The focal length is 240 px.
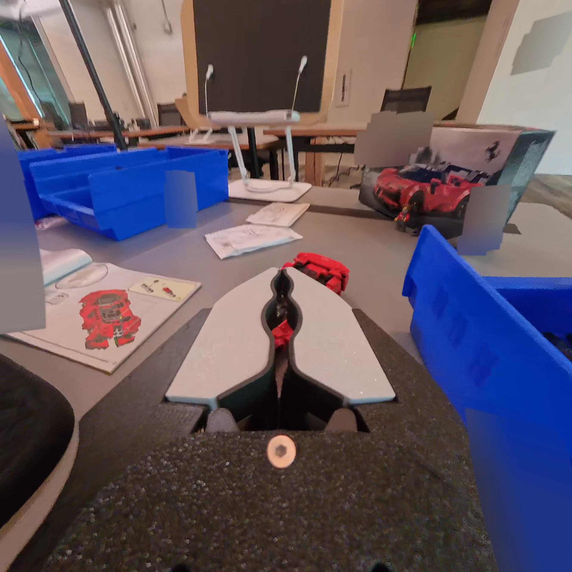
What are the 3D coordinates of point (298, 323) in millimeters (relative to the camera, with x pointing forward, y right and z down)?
(89, 5, 14)

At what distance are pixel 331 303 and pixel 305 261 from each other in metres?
0.176

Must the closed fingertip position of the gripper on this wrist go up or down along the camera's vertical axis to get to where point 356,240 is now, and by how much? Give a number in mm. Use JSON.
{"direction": "up", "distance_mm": 62}

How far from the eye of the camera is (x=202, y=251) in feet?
1.181

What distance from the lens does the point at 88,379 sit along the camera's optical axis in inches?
7.48

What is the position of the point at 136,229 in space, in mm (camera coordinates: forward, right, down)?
(409, -255, -97)

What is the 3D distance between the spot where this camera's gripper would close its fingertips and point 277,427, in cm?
10.4

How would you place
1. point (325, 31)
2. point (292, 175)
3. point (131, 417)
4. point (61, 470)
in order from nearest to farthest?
point (131, 417) < point (61, 470) < point (325, 31) < point (292, 175)

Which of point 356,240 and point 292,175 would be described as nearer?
point 356,240

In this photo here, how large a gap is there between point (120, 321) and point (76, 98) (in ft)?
20.088

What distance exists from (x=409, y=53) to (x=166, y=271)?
584.4 cm

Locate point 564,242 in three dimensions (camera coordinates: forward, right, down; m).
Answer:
(0.352, 0.409, -0.064)

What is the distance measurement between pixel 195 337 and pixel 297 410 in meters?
0.115

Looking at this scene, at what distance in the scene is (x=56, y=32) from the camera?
12.439ft

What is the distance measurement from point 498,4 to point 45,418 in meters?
5.761

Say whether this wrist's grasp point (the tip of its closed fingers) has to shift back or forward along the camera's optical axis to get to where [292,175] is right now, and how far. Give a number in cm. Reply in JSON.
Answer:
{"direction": "forward", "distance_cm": 45.8}

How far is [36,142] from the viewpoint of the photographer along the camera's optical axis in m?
3.050

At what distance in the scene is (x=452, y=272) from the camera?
0.447 feet

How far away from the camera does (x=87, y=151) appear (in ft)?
1.805

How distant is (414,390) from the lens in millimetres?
65

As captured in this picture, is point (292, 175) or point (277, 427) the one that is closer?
point (277, 427)

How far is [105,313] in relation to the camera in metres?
0.251

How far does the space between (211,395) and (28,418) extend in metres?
0.172

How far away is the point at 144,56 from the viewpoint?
4492 mm

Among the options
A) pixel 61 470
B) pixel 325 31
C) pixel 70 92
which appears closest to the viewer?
pixel 61 470

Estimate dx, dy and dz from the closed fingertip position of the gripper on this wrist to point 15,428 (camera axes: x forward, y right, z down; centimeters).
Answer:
(0.0, -16.1, 9.5)

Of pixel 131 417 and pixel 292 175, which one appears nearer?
pixel 131 417
